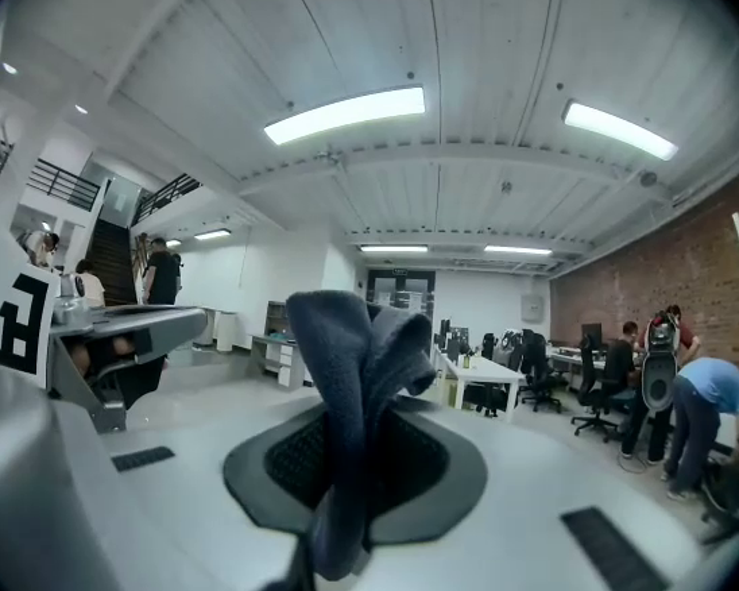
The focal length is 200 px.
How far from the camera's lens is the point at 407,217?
3.258 metres

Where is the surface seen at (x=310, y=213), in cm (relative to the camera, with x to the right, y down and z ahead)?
(-102.1, -143.6, 331.2)

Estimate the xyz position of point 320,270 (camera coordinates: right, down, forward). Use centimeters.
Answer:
(-81.2, -41.5, 325.9)

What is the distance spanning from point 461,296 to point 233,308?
195.87 inches

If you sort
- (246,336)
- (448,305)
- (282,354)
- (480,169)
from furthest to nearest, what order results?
1. (448,305)
2. (246,336)
3. (282,354)
4. (480,169)

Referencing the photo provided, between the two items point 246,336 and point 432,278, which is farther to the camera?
point 432,278

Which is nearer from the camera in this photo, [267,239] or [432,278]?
[267,239]

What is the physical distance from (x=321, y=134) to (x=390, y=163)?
76.1 cm

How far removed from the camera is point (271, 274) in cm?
345.8

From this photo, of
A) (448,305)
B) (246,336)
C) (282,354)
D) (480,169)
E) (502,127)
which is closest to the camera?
(502,127)

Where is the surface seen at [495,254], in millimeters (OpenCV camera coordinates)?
(2688, -869, 3902)

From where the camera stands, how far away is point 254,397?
2.210 meters

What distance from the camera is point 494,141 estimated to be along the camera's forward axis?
1.495m

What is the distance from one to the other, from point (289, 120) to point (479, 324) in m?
4.887

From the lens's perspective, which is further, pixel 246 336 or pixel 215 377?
pixel 246 336

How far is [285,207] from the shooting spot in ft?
10.151

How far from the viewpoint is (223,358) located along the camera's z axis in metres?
2.722

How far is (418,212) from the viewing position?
305.0 cm

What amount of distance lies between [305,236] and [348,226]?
33.38 inches

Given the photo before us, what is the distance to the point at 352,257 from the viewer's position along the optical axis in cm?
450.1

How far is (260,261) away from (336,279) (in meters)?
1.536

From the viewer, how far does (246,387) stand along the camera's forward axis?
243.8 cm

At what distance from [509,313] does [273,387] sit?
16.498ft
